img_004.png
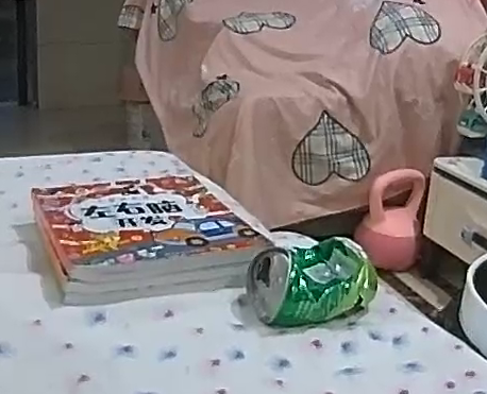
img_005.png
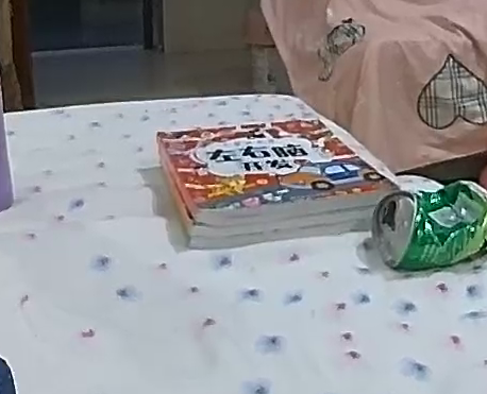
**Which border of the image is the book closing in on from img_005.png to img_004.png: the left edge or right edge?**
left edge

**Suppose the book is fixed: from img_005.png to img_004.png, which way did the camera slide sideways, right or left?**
right

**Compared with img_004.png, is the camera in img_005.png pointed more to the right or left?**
left

